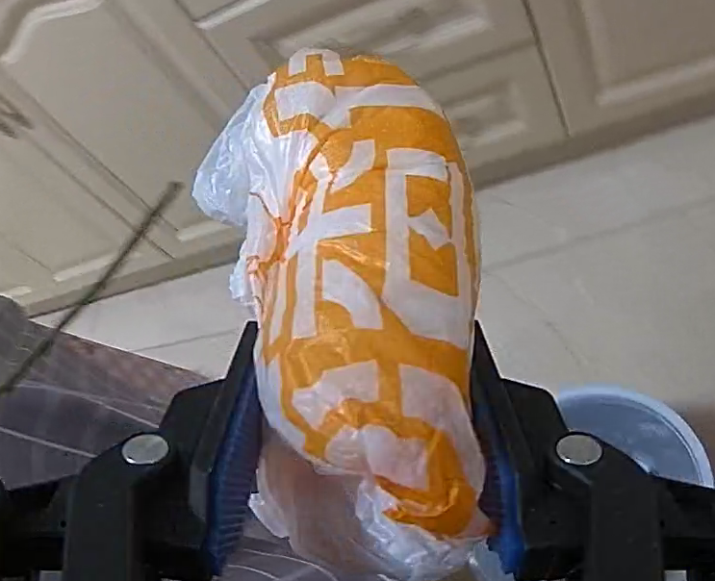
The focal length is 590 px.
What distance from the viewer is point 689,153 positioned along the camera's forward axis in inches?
34.84

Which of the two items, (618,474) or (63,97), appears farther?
(63,97)

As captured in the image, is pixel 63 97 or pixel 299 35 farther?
pixel 63 97

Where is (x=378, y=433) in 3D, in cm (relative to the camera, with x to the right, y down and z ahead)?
(0.3, 2.1, 8.5)

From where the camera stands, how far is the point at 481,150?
93.8 centimetres

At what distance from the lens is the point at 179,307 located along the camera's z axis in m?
1.256

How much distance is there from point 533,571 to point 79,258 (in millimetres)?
1314

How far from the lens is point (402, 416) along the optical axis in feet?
0.281

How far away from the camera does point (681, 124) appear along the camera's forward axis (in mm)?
903

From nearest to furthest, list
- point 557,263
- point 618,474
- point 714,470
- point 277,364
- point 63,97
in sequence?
point 618,474 → point 277,364 → point 714,470 → point 63,97 → point 557,263

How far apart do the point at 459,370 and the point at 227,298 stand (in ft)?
3.756

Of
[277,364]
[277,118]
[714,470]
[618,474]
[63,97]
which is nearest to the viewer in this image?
[618,474]

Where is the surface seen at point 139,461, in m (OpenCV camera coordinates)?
(-0.031, 0.026, 0.081)

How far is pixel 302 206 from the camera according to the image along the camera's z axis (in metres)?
0.113

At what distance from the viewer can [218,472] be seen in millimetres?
83

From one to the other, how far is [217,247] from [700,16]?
3.171 ft

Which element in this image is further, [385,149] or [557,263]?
[557,263]

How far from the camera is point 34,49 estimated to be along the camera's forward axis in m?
0.723

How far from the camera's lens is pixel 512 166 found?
98.2cm

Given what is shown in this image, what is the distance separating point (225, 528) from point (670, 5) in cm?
85.7

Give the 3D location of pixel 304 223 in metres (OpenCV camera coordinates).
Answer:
(-0.010, -0.012, 0.110)

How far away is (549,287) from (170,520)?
90.2 centimetres

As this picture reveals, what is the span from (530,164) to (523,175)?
0.030m
